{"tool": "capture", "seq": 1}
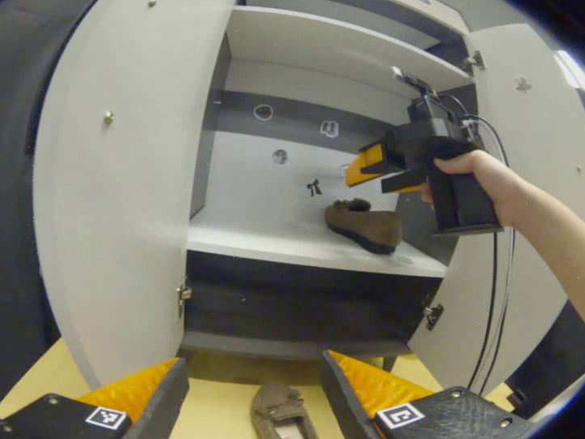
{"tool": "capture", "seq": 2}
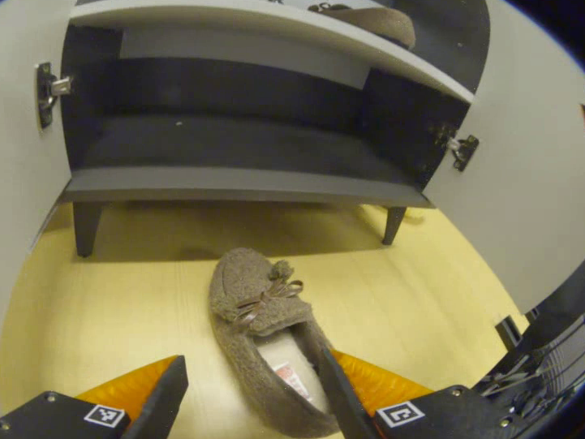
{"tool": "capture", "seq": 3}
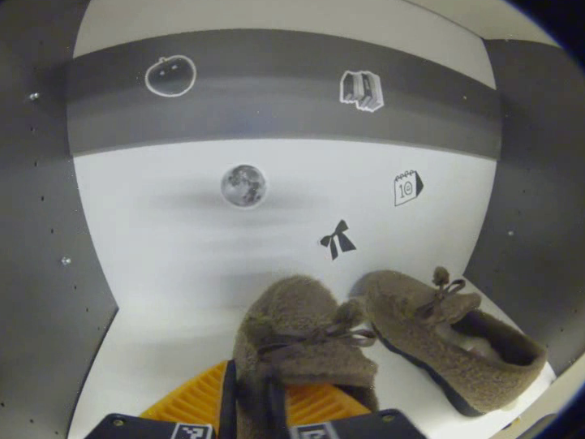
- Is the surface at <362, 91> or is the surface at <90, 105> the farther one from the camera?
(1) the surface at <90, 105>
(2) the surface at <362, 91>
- 2
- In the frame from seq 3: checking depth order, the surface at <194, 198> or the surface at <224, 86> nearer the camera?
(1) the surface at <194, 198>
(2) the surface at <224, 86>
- 2
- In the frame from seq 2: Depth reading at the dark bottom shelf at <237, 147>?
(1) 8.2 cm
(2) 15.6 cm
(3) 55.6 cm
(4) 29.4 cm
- 4
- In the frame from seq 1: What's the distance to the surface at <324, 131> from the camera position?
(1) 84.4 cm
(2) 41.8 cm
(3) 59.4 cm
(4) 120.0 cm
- 3
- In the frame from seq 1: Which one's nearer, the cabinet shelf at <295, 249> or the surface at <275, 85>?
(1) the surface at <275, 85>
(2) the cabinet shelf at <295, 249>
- 2
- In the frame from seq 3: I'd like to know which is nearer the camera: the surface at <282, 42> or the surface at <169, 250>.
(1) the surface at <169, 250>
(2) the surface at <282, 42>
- 2
